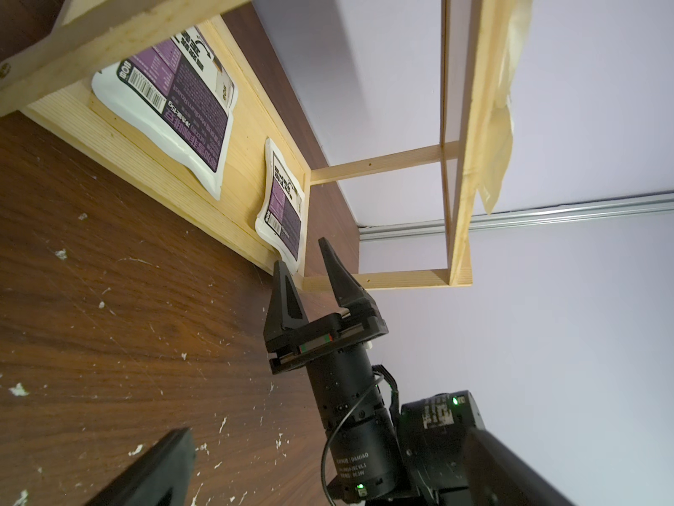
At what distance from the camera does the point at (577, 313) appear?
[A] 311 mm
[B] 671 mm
[B] 671 mm
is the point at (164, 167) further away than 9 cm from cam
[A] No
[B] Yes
[B] Yes
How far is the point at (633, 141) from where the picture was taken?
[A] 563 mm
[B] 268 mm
[A] 563 mm
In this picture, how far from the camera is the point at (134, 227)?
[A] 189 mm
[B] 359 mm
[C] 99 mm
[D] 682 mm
[A] 189 mm
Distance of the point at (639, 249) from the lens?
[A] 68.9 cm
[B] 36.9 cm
[A] 68.9 cm
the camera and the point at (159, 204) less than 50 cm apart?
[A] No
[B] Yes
[B] Yes
